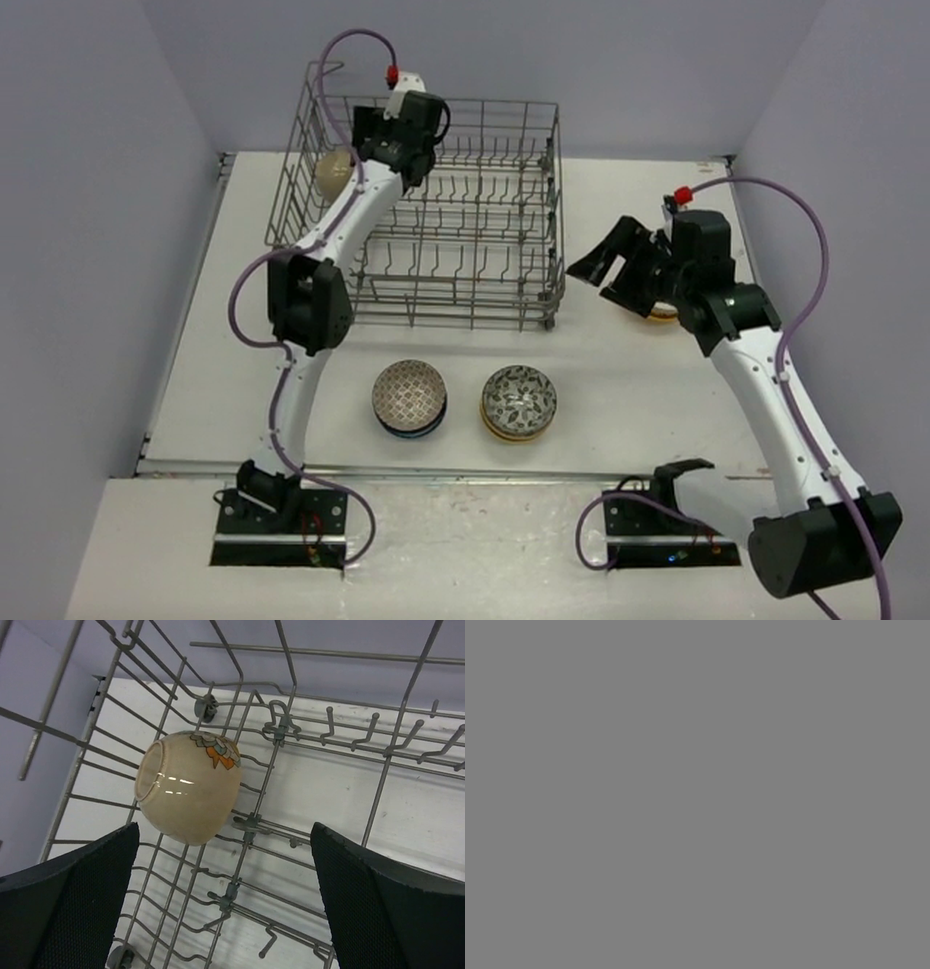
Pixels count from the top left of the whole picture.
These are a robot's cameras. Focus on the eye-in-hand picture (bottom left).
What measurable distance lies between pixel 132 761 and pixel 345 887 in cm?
38.0

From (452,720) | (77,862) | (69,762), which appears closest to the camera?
(77,862)

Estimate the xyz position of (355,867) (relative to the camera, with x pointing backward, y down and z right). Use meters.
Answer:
(-0.092, 0.023, 0.039)

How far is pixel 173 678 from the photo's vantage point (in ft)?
0.98

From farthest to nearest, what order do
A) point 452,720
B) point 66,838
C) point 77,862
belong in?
point 66,838 → point 452,720 → point 77,862

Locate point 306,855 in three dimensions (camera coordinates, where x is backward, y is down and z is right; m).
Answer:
(-0.293, 0.061, 0.072)

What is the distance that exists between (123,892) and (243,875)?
21.0 centimetres

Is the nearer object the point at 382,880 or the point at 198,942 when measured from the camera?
the point at 382,880

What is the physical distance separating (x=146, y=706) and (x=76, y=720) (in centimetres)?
15.6

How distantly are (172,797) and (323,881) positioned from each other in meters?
0.15

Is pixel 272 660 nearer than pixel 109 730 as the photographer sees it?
Yes

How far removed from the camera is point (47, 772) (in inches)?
18.44

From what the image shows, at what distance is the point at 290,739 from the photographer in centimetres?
33.5

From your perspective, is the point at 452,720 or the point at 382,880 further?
the point at 452,720

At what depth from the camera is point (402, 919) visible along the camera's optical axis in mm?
68

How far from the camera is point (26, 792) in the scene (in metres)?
0.45

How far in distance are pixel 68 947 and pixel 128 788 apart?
0.35 meters

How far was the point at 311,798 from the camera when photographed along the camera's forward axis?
1.011 feet

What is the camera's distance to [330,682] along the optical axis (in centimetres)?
29.4

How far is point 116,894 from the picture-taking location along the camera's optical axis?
11.5cm

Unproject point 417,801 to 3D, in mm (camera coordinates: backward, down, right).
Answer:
(-269, 4, 173)

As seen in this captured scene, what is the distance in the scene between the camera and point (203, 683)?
39.0 centimetres

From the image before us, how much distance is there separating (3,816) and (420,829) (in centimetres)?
55.2
